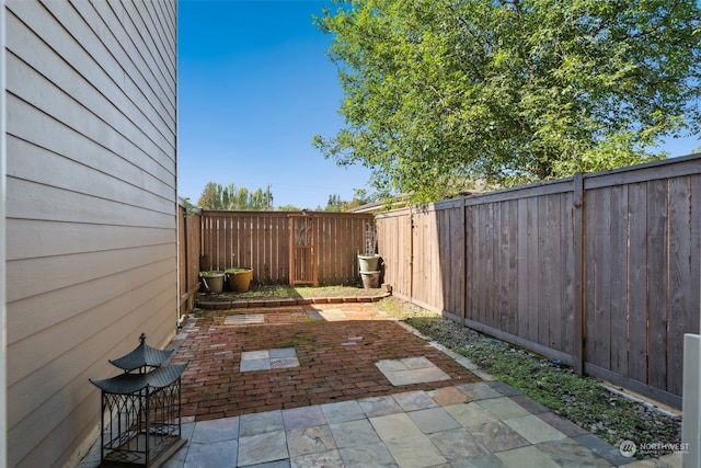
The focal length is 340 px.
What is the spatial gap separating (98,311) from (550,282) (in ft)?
11.7

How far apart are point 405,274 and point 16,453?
17.2 feet

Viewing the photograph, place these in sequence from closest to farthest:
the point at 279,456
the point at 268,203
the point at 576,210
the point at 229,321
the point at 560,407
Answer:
the point at 279,456 < the point at 560,407 < the point at 576,210 < the point at 229,321 < the point at 268,203

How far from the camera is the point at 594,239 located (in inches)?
108

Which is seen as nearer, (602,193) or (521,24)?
(602,193)

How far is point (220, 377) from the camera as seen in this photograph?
2912 millimetres

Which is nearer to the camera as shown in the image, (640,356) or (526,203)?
(640,356)

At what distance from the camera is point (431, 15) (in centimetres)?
641

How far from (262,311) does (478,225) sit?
3.59 metres

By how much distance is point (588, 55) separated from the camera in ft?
16.7

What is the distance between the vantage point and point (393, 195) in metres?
7.04

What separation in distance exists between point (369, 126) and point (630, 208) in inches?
221

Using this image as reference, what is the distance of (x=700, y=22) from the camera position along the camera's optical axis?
493 centimetres

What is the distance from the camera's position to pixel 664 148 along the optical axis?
16.9 feet

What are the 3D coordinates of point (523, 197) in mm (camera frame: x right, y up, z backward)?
(1768, 370, -3467)

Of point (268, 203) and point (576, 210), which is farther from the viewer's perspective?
point (268, 203)

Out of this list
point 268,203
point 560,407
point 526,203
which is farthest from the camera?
point 268,203

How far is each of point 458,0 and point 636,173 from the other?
5096 millimetres

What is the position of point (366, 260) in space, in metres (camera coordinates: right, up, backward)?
(0.33, -0.55, -7.05)

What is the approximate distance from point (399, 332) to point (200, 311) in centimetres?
325

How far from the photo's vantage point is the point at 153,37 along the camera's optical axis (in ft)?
10.7

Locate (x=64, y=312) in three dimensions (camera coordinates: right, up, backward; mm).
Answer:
(-1415, -390, -1671)

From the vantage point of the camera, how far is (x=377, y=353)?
350 centimetres
